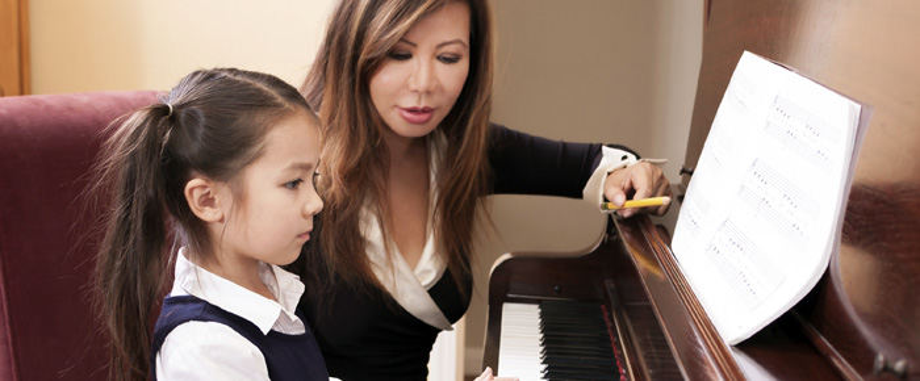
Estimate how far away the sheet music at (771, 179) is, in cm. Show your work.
Edges: (824, 85), (724, 341)
True size ≈ 30.8 cm
Apparent size = √((824 - 724)² + (341 - 85)²) = 275 px
Focal length ≈ 820 px
Depth = focal length · true size / apparent size = 820 · 30.8 / 275 = 91.8 cm
